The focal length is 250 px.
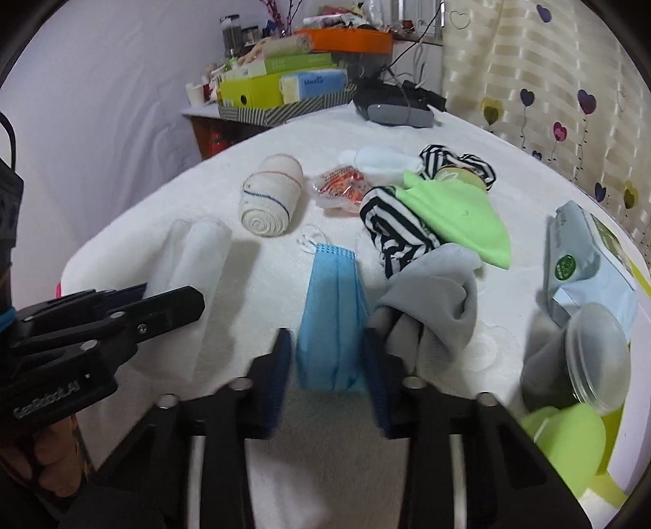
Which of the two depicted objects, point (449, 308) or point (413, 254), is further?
point (413, 254)

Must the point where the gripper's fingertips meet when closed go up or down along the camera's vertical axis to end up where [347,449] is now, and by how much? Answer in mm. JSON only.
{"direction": "down", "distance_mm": 55}

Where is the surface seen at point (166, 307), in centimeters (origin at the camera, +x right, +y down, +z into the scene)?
(-7.2, 1.6, 9.8)

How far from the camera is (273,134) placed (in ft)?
1.143

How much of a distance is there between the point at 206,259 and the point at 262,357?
69 millimetres

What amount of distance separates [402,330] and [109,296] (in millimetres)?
159

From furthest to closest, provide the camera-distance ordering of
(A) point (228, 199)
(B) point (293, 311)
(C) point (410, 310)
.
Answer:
1. (A) point (228, 199)
2. (B) point (293, 311)
3. (C) point (410, 310)

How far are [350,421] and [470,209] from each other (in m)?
0.146

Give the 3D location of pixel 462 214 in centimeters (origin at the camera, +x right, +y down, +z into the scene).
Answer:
(8.6, -3.6, 13.7)

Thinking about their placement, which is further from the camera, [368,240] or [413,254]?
[368,240]

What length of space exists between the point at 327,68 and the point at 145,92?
73.1 centimetres

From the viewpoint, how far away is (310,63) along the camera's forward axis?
43.7 centimetres

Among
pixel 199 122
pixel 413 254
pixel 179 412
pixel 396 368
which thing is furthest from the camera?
pixel 199 122

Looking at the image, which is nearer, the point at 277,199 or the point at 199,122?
the point at 277,199

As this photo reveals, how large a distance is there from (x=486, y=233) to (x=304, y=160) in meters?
0.227

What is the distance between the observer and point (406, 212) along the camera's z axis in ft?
0.457

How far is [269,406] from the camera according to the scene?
0.073 metres

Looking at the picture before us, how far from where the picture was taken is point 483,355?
13.1 centimetres

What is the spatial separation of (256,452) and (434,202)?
0.180m

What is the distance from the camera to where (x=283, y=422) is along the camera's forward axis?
116 millimetres

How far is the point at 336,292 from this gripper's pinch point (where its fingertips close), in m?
0.027

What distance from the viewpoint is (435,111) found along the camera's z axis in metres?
0.433

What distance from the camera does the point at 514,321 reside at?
0.467ft

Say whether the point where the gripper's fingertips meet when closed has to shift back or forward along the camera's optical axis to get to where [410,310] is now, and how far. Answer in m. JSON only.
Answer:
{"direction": "back", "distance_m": 0.019}

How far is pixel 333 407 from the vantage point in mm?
121

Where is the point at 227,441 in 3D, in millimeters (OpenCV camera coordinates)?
(-26, 45, 52)

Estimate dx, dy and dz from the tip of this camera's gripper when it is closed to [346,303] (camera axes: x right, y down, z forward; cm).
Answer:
(1.1, -2.0, 0.2)
